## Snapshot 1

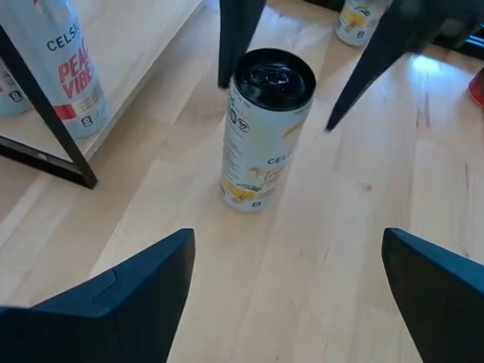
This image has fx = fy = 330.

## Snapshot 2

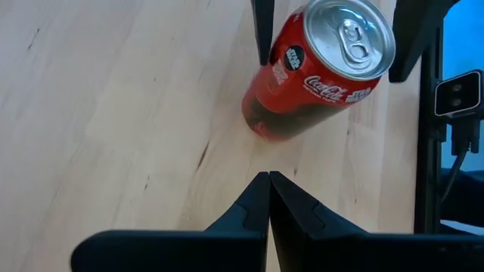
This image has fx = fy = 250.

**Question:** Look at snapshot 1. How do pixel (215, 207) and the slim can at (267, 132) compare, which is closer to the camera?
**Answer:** The slim can at (267, 132)

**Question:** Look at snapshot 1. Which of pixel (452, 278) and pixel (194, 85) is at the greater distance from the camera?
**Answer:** Pixel (194, 85)

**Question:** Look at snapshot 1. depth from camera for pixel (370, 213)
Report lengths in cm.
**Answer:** 34.5 cm

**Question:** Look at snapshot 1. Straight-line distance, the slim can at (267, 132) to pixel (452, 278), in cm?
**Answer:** 15.9 cm

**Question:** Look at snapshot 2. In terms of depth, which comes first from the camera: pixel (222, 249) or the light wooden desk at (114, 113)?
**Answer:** Pixel (222, 249)

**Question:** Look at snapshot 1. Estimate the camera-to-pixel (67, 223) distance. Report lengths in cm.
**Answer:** 30.7 cm

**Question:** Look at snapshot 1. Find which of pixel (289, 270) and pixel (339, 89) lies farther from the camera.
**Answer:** Pixel (339, 89)

